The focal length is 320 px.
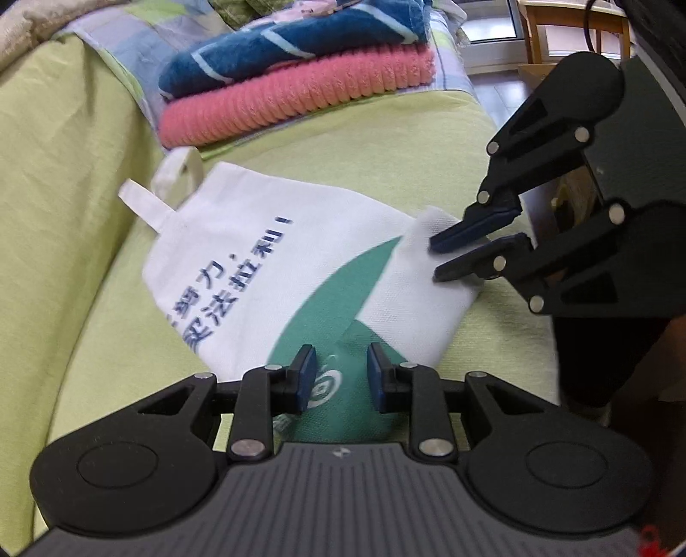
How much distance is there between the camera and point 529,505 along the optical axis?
1.54 inches

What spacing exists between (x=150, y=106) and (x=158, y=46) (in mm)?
156

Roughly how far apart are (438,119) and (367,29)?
0.156 metres

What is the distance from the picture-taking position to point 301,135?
41.9cm

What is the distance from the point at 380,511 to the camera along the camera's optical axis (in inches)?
1.73

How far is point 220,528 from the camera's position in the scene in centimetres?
3.7

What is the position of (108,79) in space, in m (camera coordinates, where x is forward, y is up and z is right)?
(0.360, 0.356, -0.420)

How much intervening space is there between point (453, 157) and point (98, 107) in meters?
0.553

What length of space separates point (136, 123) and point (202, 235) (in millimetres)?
390

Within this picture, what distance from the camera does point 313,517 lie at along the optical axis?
0.139ft

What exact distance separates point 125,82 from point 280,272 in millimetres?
522

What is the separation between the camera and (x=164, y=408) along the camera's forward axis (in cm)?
7.8

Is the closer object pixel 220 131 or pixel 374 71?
pixel 374 71

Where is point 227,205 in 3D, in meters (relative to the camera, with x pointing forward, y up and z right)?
(0.276, 0.070, -0.110)

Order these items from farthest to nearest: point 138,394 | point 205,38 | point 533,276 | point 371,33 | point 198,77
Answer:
point 205,38, point 198,77, point 371,33, point 138,394, point 533,276

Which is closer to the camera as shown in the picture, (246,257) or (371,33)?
(246,257)

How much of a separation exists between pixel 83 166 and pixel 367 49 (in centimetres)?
45.4

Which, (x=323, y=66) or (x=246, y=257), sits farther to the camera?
(x=323, y=66)

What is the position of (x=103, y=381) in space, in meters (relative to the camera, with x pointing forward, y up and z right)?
(0.261, -0.110, -0.263)

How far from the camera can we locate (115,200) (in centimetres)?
41.2

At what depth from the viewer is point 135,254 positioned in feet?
1.278

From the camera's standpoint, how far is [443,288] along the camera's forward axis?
0.179m

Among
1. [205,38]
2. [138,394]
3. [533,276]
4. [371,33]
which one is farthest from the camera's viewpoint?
[205,38]
